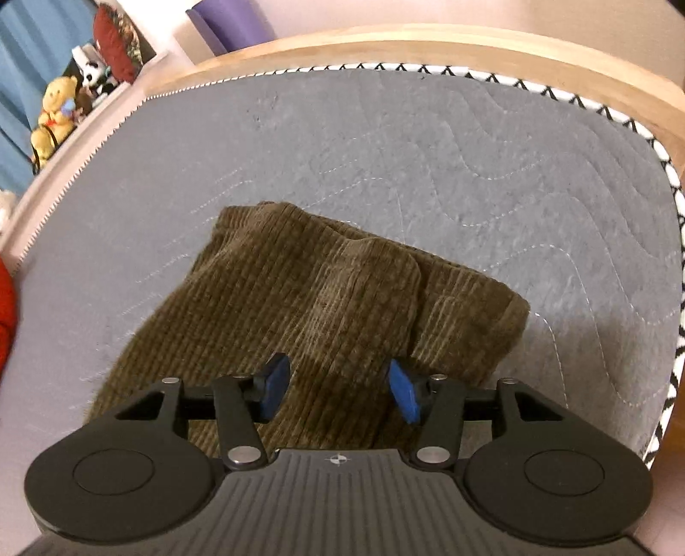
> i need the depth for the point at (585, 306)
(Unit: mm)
About 171 mm.
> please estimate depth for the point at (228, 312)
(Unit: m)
0.171 m, roughly.
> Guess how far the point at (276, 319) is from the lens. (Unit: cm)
Its depth is about 17.2 cm.
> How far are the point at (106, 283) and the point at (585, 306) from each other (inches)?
My estimate is 21.6 in.
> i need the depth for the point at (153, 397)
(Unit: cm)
That's 8.0 cm.
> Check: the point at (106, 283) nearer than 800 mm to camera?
yes
